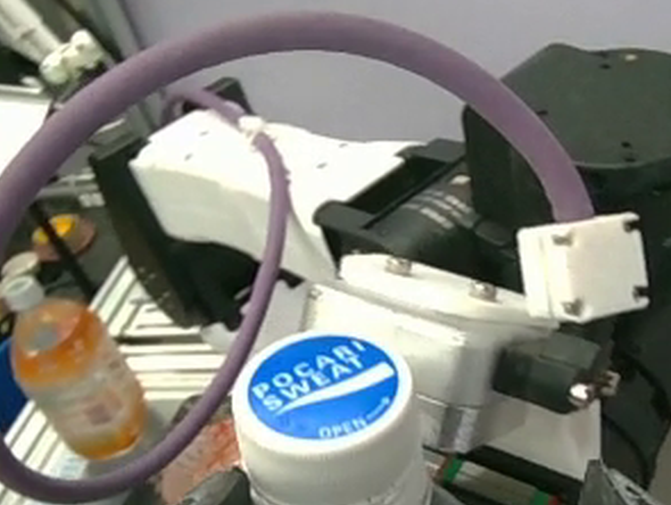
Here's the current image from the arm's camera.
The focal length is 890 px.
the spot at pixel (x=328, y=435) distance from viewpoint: 0.132 metres
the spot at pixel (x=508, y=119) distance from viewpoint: 0.166 metres
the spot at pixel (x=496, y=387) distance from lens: 0.165 metres
